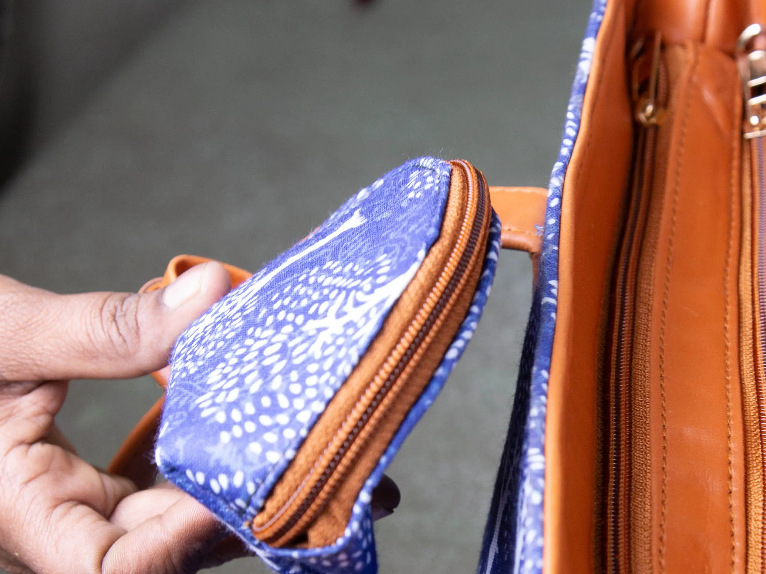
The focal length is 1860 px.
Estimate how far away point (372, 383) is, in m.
0.418
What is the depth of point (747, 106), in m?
0.557
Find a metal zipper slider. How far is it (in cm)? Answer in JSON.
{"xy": [758, 80], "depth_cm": 55.2}
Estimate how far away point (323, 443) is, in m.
0.417
